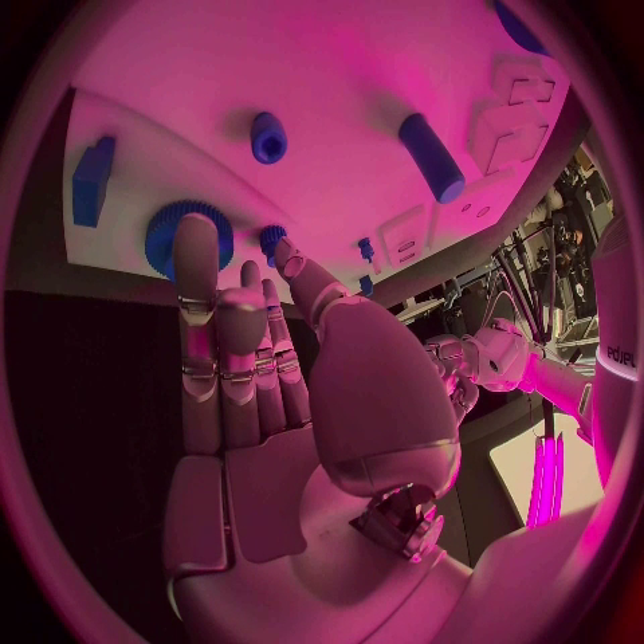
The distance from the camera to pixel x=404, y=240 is 7.6 inches.
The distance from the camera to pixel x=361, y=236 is 6.9 inches.
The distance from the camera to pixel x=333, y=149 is 3.1 inches.
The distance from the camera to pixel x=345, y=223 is 5.8 inches.
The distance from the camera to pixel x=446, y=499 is 49.6 inches.
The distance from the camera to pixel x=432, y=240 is 8.7 inches.
